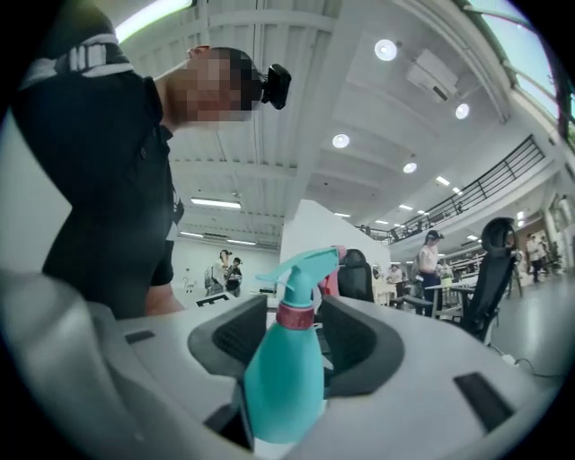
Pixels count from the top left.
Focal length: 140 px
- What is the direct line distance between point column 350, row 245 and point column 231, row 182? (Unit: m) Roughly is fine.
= 3.92
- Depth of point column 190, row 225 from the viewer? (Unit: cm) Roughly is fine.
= 498
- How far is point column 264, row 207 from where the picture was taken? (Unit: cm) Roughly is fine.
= 351
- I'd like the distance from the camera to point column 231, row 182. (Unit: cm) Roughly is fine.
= 260
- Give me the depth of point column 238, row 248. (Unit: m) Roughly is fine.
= 5.45
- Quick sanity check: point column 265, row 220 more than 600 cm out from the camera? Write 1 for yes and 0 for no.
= 0
